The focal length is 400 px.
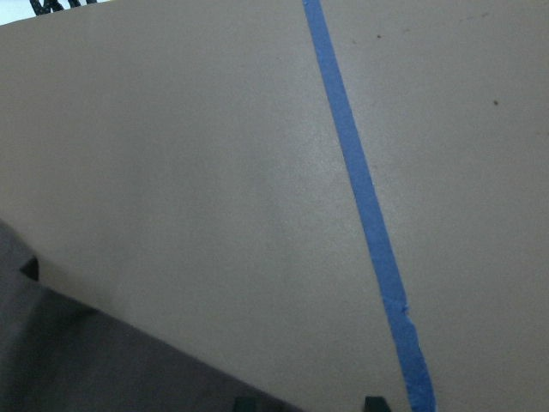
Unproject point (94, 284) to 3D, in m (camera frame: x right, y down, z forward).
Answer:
(-0.084, 0.037, 0.185)

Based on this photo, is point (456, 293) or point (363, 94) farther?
point (363, 94)

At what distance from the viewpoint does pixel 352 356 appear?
0.531 feet

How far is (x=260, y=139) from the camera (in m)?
0.207

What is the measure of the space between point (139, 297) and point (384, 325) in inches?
4.28

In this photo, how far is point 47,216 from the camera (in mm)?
201

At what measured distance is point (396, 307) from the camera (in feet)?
0.551

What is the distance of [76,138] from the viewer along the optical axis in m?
0.219

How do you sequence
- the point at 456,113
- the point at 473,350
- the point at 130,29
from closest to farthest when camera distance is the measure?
the point at 473,350 < the point at 456,113 < the point at 130,29

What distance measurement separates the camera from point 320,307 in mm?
171

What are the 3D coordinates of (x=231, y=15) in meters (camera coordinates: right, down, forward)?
(-0.027, -0.117, 0.245)

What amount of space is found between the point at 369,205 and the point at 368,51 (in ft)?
0.308

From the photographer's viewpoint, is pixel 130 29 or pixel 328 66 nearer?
pixel 328 66

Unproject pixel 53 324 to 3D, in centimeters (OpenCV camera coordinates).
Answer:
(-9.9, 5.4, 17.6)

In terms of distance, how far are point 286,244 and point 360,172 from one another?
0.168 feet

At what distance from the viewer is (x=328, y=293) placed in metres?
0.173

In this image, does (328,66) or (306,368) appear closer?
(306,368)

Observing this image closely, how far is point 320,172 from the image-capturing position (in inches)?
7.74

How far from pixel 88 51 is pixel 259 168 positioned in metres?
0.138

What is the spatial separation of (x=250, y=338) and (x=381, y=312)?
0.056 m

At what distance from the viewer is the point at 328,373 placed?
0.160m

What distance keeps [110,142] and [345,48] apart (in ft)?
0.463

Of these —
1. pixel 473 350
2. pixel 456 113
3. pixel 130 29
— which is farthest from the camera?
pixel 130 29
